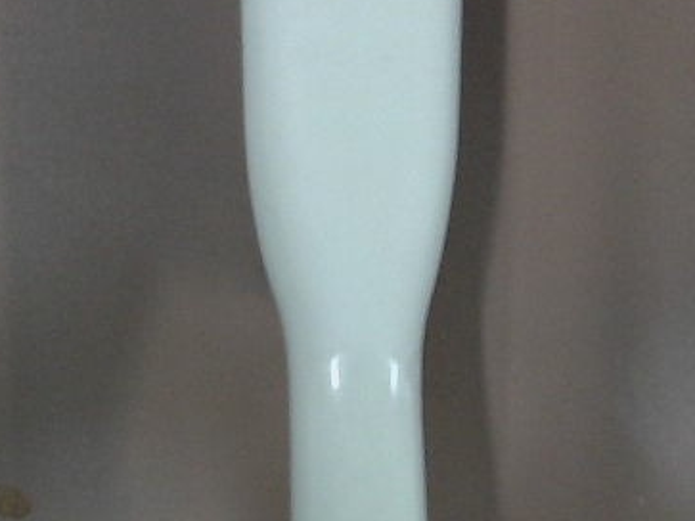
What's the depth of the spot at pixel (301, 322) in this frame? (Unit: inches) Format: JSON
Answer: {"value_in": 5.8}
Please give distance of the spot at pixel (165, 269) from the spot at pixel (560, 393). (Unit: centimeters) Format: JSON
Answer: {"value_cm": 10.0}
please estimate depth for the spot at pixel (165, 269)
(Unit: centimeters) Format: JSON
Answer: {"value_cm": 21.1}
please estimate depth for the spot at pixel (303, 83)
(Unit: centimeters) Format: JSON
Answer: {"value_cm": 15.1}
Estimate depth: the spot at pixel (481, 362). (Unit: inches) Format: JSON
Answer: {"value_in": 8.5}
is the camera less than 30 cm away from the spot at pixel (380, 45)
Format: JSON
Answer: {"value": true}
